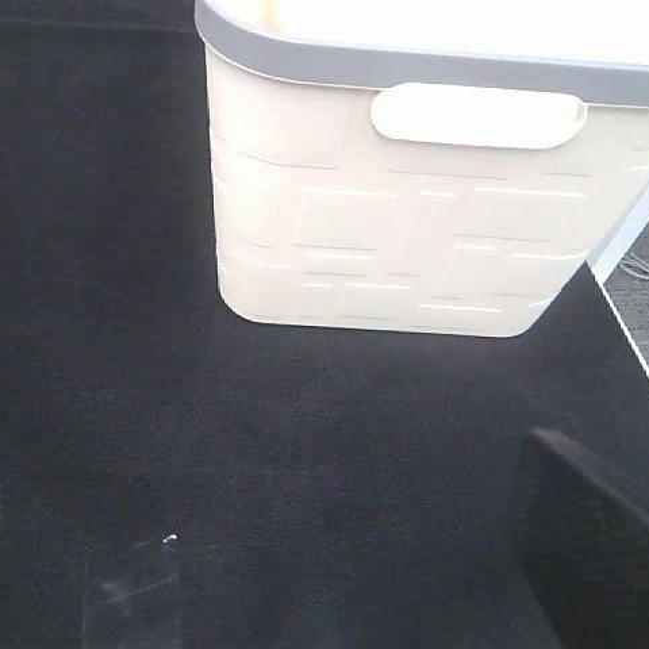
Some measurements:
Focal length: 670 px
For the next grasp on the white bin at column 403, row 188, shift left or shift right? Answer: Right, I think.
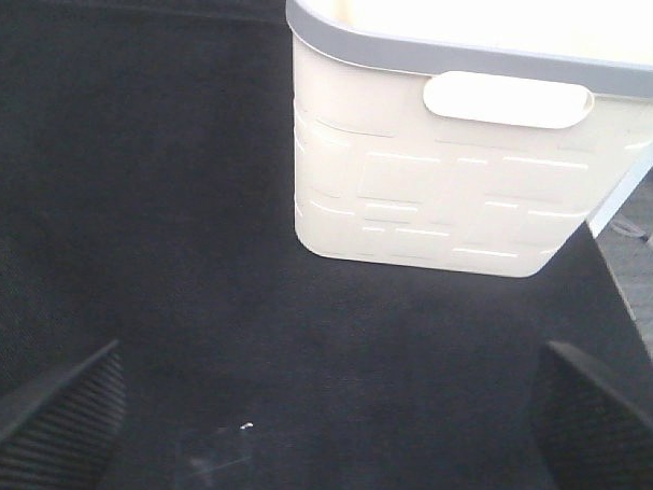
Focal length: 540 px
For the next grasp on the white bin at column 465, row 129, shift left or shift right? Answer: Right, I think.
